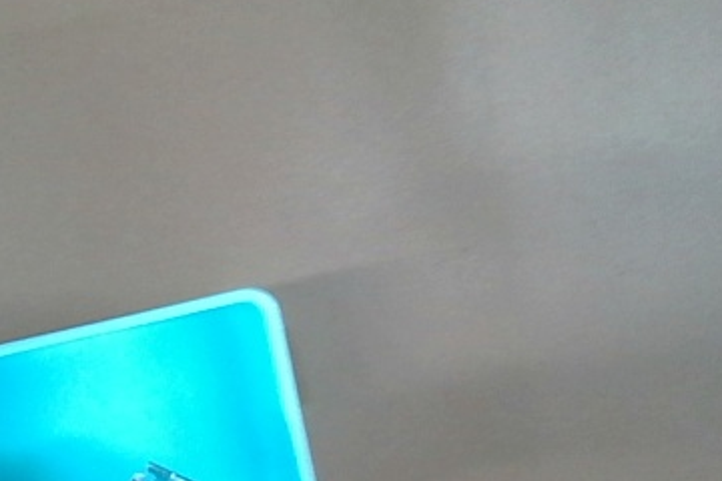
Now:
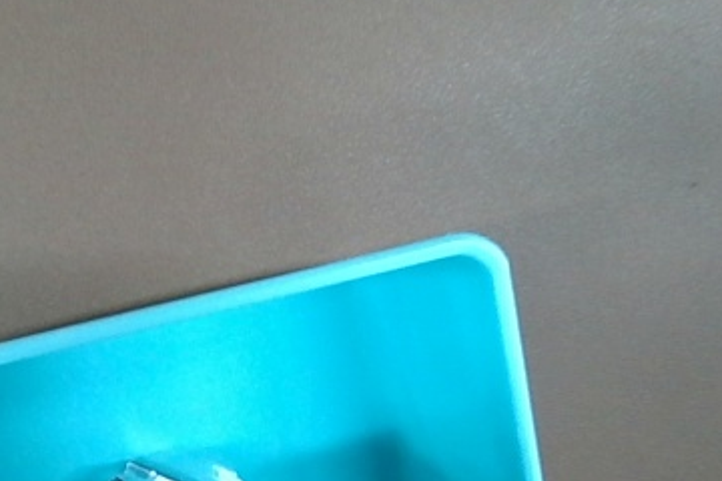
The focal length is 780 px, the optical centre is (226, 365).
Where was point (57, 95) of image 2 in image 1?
[29, 186]
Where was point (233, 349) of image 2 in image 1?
[150, 358]
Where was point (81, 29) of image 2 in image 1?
[46, 143]
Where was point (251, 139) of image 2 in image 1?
[161, 215]
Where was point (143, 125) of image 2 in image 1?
[87, 206]
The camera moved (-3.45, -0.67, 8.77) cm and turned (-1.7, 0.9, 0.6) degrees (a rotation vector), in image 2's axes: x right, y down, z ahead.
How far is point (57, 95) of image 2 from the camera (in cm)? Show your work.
Same point in image 1: (29, 186)
Lens distortion: small
Corrected for the turn = (29, 186) rotated by (1.7, -0.9, -0.6) degrees = (12, 163)
Parallax in y = 163 - 95 = 68 px
Pixels from centre = 163 - 365 = -202 px
Depth = (focal length * move down - pixels from centre * move ahead) / parallax = (780 * (-0.67) - (-202) * 8.77) / 68 = (-522.6 - (-1771.54)) / 68 = 1248.94 / 68 = 18.4 cm
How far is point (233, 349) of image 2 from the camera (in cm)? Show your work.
Same point in image 1: (150, 358)
Lens distortion: small
Corrected for the turn = (150, 358) rotated by (1.7, -0.9, -0.6) degrees = (137, 336)
Parallax in x = 137 - 233 = -96 px
Pixels from centre = 137 - 226 = -89 px
Depth = (focal length * move right - pixels from centre * move ahead) / parallax = (780 * (-3.45) - (-89) * 8.77) / (-96) = (-2691 - (-780.53)) / (-96) = -1910.47 / (-96) = 19.9 cm
